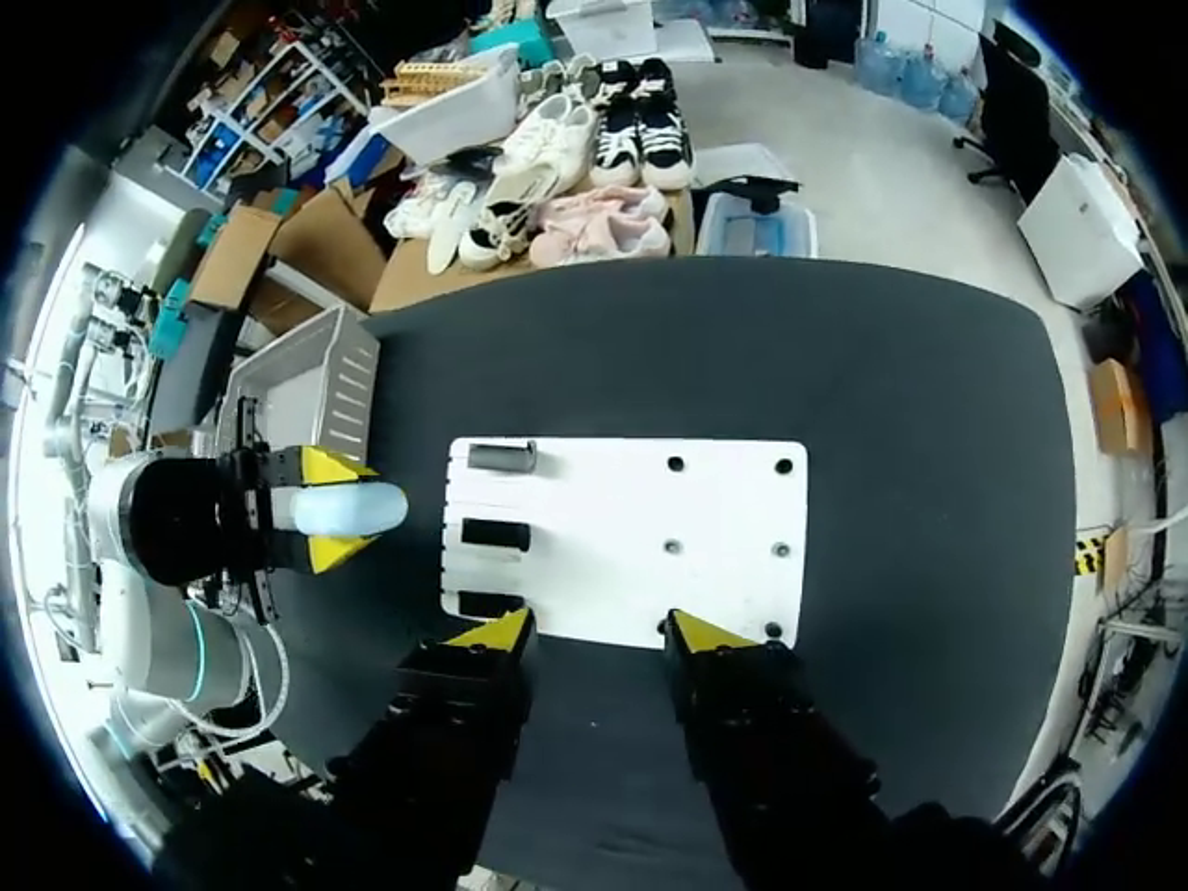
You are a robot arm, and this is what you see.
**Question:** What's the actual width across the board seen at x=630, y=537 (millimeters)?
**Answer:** about 160 millimeters

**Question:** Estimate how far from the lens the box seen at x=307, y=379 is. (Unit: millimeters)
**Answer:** about 439 millimeters

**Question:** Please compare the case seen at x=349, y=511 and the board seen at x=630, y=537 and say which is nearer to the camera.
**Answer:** the case

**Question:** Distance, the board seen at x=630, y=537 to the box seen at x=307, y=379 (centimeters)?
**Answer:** about 50.5 centimeters

